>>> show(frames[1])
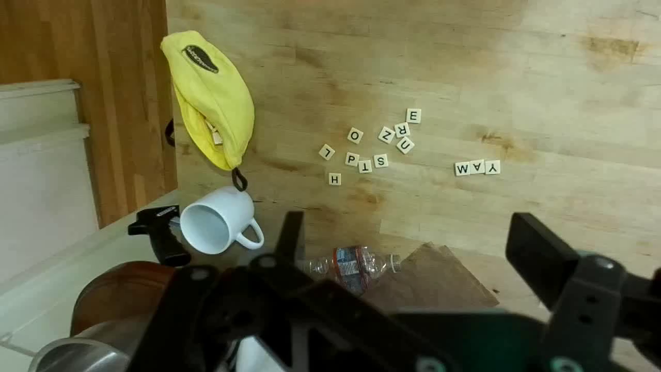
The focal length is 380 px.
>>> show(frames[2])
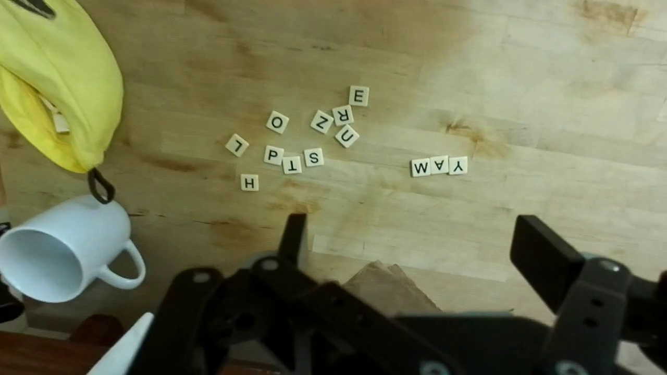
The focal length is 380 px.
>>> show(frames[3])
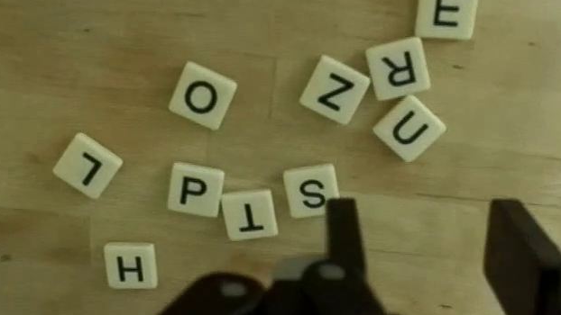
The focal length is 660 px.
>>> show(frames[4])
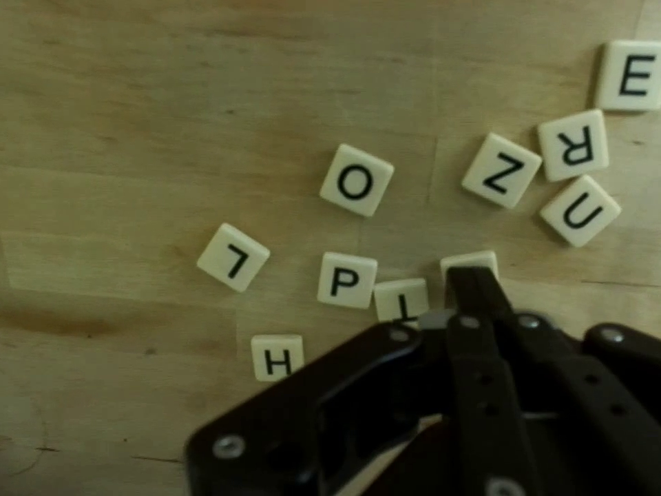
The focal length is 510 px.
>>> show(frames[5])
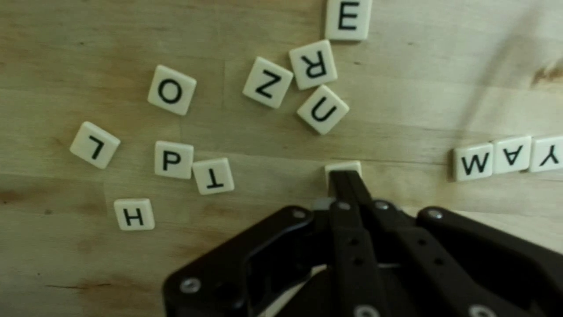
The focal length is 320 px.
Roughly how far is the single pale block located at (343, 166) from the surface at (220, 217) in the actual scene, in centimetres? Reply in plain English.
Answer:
The segment joining the single pale block located at (343, 166) and the surface at (220, 217) has a length of 7.5 centimetres.
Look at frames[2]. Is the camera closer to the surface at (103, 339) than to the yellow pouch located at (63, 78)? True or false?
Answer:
False.
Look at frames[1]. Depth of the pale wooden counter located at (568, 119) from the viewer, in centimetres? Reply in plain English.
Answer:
Seen from the camera, the pale wooden counter located at (568, 119) lies at a depth of 47.0 centimetres.
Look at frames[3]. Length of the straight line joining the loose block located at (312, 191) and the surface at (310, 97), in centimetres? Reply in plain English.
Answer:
Measured point to point, the loose block located at (312, 191) and the surface at (310, 97) are 3.6 centimetres apart.
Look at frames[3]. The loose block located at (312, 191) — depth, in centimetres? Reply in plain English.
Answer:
Seen from the camera, the loose block located at (312, 191) lies at a depth of 24.1 centimetres.
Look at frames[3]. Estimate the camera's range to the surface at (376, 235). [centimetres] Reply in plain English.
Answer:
The picture puts the surface at (376, 235) at a depth of 24.9 centimetres.
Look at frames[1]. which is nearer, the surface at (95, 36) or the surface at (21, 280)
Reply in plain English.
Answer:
Between the surface at (95, 36) and the surface at (21, 280), the one closer to the camera is the surface at (21, 280).
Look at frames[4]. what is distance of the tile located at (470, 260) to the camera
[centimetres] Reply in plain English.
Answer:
The depth of the tile located at (470, 260) is 16.8 centimetres.
